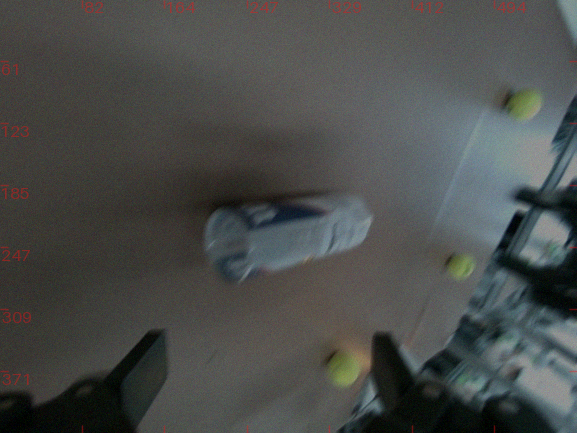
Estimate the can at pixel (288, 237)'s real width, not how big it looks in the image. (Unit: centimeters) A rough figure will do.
7 cm
